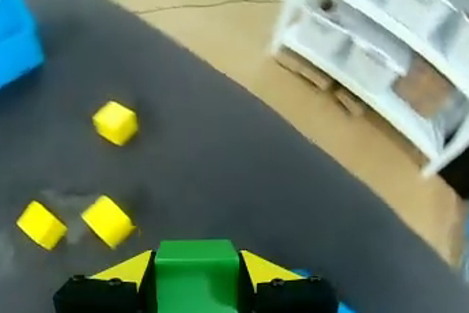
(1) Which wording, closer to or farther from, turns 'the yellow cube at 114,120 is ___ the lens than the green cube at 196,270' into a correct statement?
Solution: farther from
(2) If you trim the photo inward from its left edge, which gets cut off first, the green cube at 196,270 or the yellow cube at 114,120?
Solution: the yellow cube
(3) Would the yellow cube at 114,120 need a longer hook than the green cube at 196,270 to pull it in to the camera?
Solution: yes
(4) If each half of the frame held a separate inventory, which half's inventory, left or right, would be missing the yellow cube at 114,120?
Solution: right
